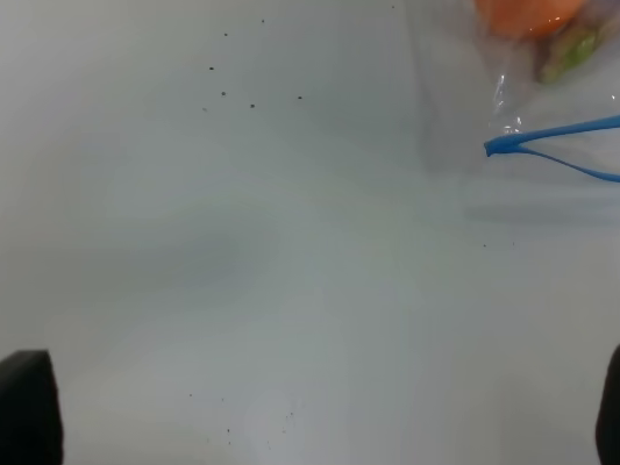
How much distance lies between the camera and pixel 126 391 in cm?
40.3

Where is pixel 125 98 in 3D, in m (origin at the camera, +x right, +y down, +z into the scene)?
(-0.124, -0.090, 0.474)

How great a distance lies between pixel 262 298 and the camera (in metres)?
0.431

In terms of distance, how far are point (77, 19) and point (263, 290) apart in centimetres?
23.8

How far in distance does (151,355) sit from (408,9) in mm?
305

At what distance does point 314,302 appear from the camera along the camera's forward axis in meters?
0.430

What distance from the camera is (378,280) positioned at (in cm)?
43.8

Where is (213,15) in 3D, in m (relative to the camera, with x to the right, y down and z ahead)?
(-0.069, -0.155, 0.503)

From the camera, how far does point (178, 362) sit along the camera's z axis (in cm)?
41.1

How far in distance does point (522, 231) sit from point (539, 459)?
0.146m

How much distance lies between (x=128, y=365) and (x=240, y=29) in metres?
0.244

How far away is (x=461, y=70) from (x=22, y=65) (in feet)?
0.995

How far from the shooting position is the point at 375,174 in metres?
0.469

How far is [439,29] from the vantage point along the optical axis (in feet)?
1.686

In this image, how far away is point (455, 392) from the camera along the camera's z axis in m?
0.395

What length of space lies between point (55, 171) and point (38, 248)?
0.052 meters

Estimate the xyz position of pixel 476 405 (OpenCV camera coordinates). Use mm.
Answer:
(90, 94, 390)

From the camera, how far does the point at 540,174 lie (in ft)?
1.574
